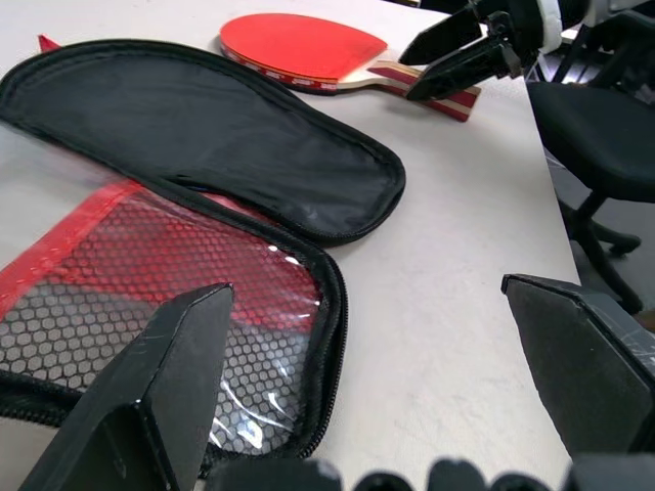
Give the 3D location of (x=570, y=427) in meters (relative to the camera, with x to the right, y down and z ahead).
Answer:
(0.046, 0.034, 0.076)

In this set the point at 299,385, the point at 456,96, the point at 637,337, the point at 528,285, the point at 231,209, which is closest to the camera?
the point at 637,337

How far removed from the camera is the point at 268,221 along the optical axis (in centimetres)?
21.4

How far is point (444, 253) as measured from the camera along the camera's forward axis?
244mm

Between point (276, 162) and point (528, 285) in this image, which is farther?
point (276, 162)

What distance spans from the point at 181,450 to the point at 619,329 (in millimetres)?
78

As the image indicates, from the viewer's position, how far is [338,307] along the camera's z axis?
176mm

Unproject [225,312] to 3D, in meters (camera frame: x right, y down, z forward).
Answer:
(-0.025, 0.016, 0.097)

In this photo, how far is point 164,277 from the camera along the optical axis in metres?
0.16

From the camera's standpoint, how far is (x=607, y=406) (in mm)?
66

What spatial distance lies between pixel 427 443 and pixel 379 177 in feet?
0.56

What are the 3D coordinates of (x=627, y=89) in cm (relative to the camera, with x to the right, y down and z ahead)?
(83.9, -44.4, 111.2)

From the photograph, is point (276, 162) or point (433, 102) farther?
point (433, 102)

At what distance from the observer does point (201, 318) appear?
82 mm

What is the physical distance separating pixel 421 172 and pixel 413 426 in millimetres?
191

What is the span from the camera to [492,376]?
0.618 feet

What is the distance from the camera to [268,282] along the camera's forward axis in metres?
0.18

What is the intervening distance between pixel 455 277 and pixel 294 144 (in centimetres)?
14.2

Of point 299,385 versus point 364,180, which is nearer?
point 299,385

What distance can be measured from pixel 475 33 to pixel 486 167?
12.7 cm

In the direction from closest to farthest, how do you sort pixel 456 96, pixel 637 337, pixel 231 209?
pixel 637 337 < pixel 231 209 < pixel 456 96

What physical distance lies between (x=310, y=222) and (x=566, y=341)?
158mm

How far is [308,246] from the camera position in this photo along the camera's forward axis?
200 mm
